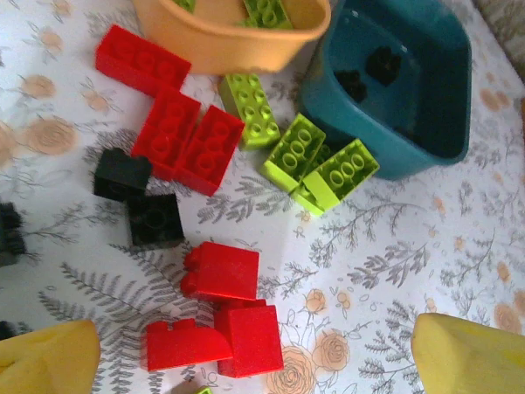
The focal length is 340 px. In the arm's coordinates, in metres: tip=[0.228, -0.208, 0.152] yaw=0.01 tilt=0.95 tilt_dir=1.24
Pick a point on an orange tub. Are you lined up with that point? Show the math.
Orange tub: at (205, 37)
Where the gripper would land if lowered vertically: (172, 349)
Offset right in the picture ≈ 0.000 m
Offset up in the picture ≈ 0.205 m
Picture right, in the arm's axes = (cos(yaw), sin(yaw)) = (cos(0.01), sin(0.01)) = (1.000, 0.010)
Picture up, in the arm's axes = (-sin(yaw), cos(yaw)) = (-0.010, 1.000)
Move = offset right * picture right + offset up * picture up = 0.000 * (1.000, 0.010) + 0.205 * (-0.010, 1.000) = (-0.002, 0.205) m
Target = tip + move = (0.228, -0.208) + (-0.002, 0.205) = (0.226, -0.003) m
Distance to move = sqrt((-0.002)^2 + 0.205^2) = 0.205 m
Lined up (within 0.02 m)? 0.205 >= 0.02, so no
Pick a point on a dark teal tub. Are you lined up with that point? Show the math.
Dark teal tub: at (411, 121)
Where the gripper would land if lowered vertically: (172, 349)
Offset right in the picture ≈ 0.258 m
Offset up in the picture ≈ 0.243 m
Picture right, in the arm's axes = (cos(yaw), sin(yaw)) = (cos(0.01), sin(0.01)) = (1.000, 0.010)
Picture up, in the arm's axes = (-sin(yaw), cos(yaw)) = (-0.010, 1.000)
Move = offset right * picture right + offset up * picture up = 0.258 * (1.000, 0.010) + 0.243 * (-0.010, 1.000) = (0.256, 0.246) m
Target = tip + move = (0.228, -0.208) + (0.256, 0.246) = (0.484, 0.038) m
Distance to move = sqrt(0.256^2 + 0.246^2) = 0.355 m
Lined up (within 0.02 m)? 0.355 >= 0.02, so no
